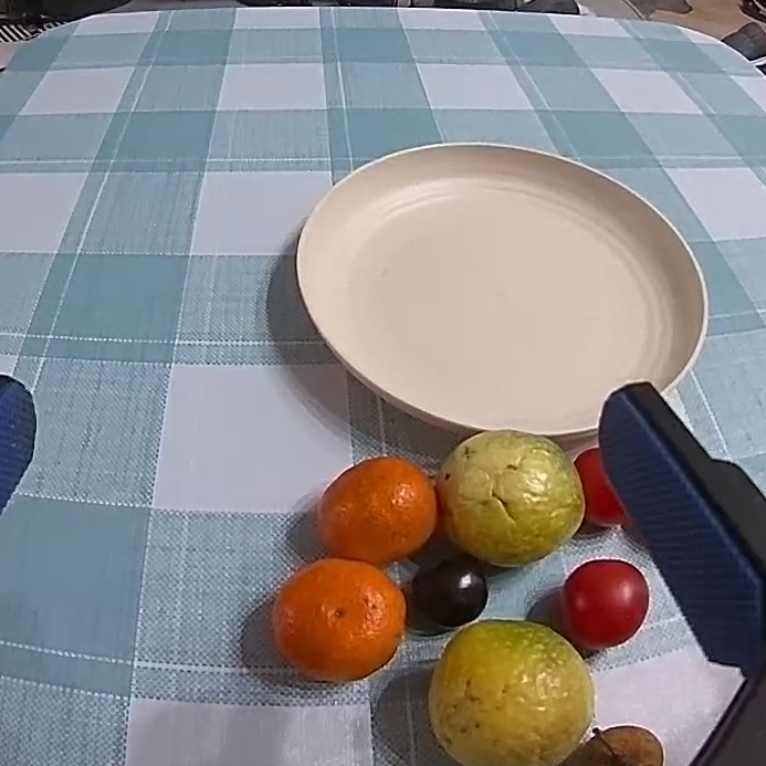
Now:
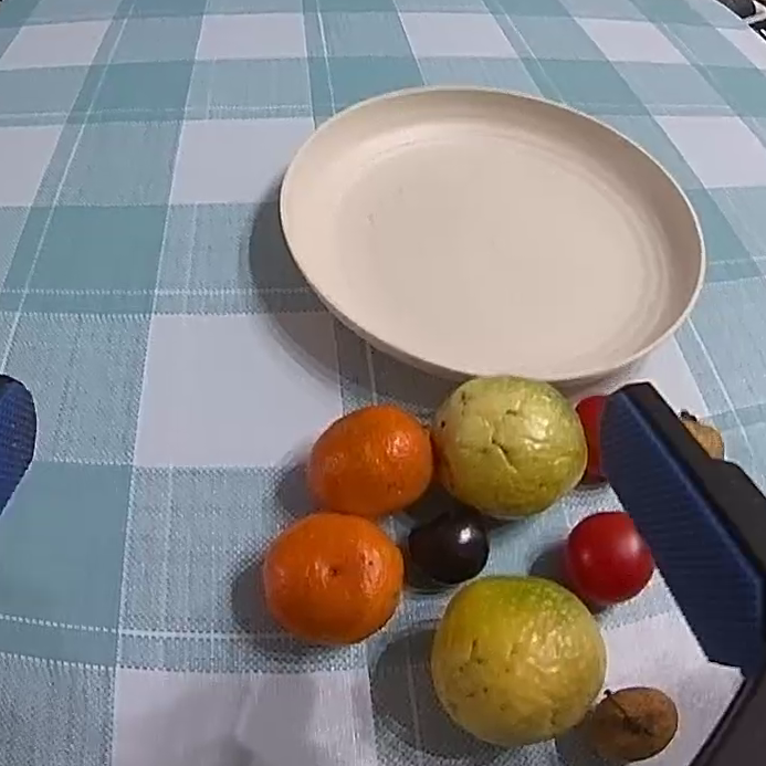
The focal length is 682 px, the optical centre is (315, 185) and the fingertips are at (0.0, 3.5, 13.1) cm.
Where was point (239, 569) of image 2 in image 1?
[250, 608]
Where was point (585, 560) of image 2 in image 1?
[579, 606]
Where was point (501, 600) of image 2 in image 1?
[496, 643]
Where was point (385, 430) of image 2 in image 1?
[392, 481]
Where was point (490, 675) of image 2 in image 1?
[482, 712]
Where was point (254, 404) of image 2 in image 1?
[268, 453]
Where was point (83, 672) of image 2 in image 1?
[98, 700]
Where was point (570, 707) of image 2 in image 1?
[558, 744]
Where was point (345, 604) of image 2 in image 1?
[348, 643]
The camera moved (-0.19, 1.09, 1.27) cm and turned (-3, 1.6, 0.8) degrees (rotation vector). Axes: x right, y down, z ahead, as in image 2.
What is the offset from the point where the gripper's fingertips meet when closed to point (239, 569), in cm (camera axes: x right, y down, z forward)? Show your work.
In image 1: (250, 608)
Lens distortion: too large to triangulate
Estimated depth ≈ 22.2 cm
Right of the camera ≈ -2.8 cm
Down from the camera ≈ 14.2 cm
Offset = (right, down, depth) − fingertips = (-2.8, 14.2, 22.2) − (0.0, 3.5, 13.1) = (-2.8, 10.7, 9.1) cm
Would the fingertips close on that exact spot? no
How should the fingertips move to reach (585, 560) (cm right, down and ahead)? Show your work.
In image 1: (579, 606)
Lens distortion: too large to triangulate
Estimated depth ≈ 20.1 cm
Right of the camera ≈ 9.5 cm
Down from the camera ≈ 13.3 cm
Offset = (right, down, depth) − fingertips = (9.5, 13.3, 20.1) − (0.0, 3.5, 13.1) = (9.5, 9.8, 7.0) cm
Would the fingertips close on that exact spot? no
